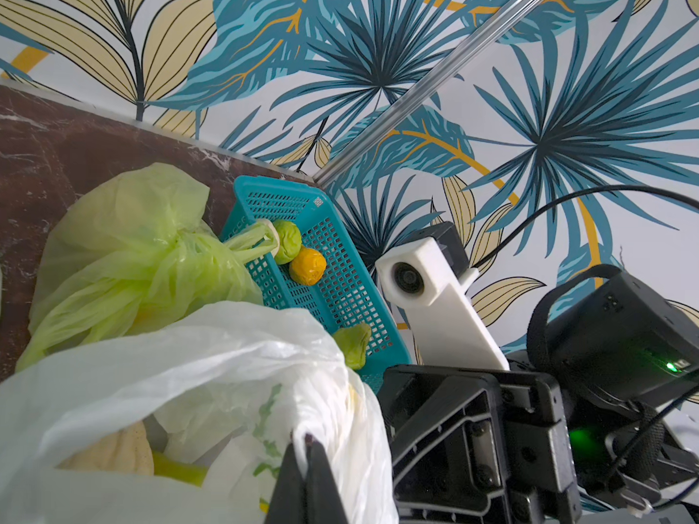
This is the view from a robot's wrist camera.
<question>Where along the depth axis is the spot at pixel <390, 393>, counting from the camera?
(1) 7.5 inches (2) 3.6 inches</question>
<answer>1</answer>
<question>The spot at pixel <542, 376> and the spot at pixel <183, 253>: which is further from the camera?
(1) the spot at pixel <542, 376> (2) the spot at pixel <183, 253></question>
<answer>2</answer>
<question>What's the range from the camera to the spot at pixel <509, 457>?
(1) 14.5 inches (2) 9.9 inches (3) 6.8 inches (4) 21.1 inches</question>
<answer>3</answer>
